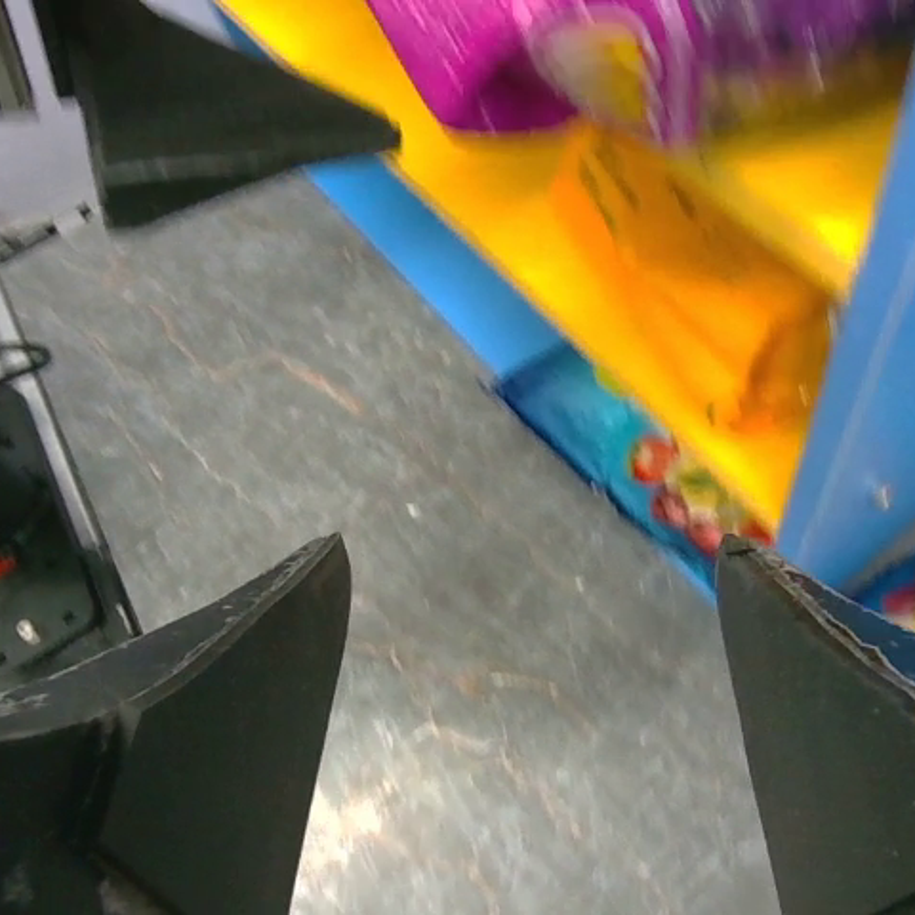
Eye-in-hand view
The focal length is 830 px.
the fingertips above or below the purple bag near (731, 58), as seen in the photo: Below
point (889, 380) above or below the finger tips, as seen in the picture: Above
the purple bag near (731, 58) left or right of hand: Right
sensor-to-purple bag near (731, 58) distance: 16.2 cm
